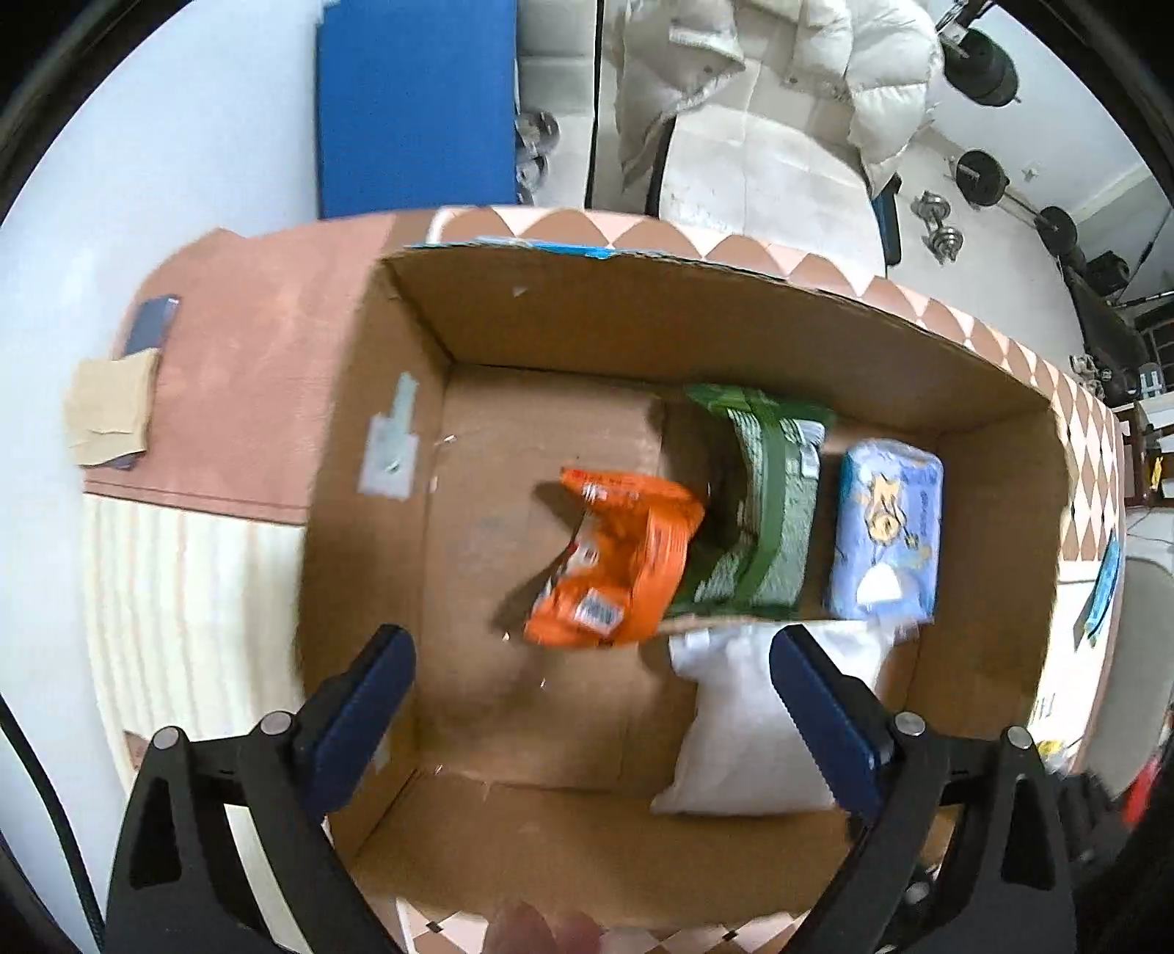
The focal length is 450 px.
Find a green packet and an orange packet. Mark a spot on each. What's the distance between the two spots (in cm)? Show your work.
Green packet: at (748, 555), depth ≈ 19.1 cm
Orange packet: at (613, 584), depth ≈ 18.2 cm
Gap across the image ≈ 6.2 cm
Depth gap = 19.1 - 18.2 = 0.9 cm
Total distance = √(gap across the image² + depth gap²) = √(6.2² + 0.9²) = 6.3 cm
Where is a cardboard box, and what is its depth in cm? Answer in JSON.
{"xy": [519, 770], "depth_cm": 21.7}
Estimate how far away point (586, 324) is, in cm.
17.7
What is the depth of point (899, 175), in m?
1.078
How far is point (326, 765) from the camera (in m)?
0.060
